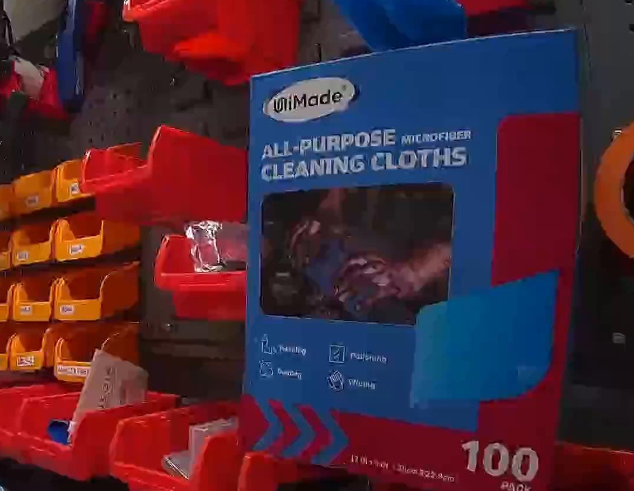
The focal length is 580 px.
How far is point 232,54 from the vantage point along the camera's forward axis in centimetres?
57.5

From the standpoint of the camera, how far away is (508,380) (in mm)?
302

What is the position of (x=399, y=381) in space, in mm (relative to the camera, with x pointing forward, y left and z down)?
(322, -47, 72)

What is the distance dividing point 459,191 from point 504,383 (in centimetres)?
9.9

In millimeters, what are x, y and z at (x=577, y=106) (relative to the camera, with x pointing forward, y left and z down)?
(301, -124, -67)

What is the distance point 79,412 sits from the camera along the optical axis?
1.710ft

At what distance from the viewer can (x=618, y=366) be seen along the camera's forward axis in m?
0.459

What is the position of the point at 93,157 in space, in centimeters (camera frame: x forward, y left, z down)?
(56.1, 21.6, -9.5)

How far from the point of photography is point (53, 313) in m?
0.670

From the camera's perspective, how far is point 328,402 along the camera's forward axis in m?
0.337

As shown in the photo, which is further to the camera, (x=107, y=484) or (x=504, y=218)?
(x=107, y=484)

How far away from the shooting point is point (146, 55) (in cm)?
75.0

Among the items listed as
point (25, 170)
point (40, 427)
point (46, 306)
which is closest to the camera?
point (40, 427)

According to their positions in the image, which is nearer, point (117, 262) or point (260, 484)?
point (260, 484)

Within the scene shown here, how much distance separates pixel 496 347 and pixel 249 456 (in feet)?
0.620

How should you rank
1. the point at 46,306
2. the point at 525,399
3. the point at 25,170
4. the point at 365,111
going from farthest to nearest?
the point at 25,170 > the point at 46,306 > the point at 365,111 > the point at 525,399

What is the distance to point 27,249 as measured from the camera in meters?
0.714

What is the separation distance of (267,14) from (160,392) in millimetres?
435

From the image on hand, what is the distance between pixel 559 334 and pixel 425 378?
0.223ft

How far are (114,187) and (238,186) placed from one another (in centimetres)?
14.5

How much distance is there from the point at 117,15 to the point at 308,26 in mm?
305

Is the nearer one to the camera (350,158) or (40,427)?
(350,158)

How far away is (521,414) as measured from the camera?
0.298m
